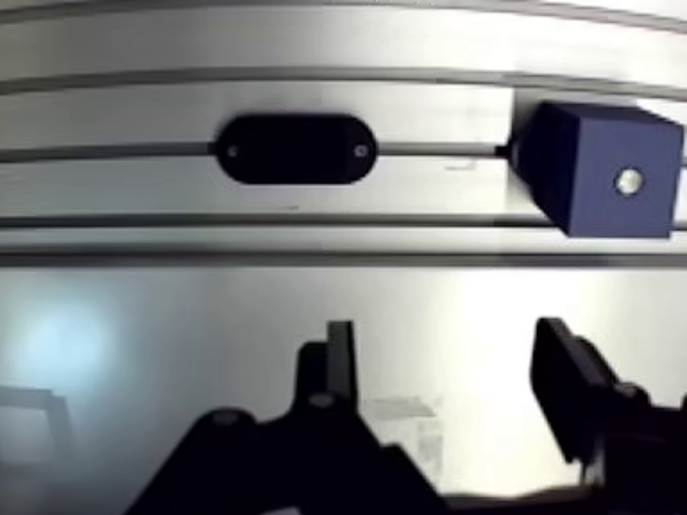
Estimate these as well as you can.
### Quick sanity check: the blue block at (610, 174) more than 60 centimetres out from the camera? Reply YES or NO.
NO

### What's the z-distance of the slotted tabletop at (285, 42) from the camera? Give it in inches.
16.7 inches

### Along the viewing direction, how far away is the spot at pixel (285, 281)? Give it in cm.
47.3 centimetres

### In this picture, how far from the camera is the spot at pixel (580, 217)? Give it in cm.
40.1 centimetres

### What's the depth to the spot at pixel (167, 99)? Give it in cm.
43.4 centimetres

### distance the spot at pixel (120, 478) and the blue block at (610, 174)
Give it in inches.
17.4 inches

